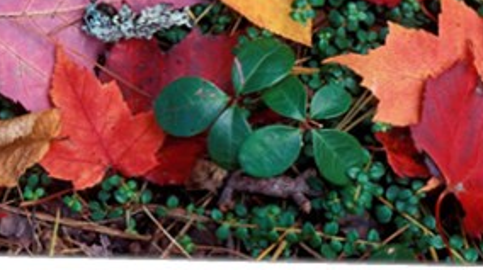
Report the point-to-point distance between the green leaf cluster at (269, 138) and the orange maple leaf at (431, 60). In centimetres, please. 7.1
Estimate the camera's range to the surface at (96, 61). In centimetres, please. 71.9
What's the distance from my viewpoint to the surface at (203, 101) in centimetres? 70.6
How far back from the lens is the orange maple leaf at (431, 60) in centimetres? 70.6
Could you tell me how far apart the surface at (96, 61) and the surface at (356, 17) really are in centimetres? 10.6
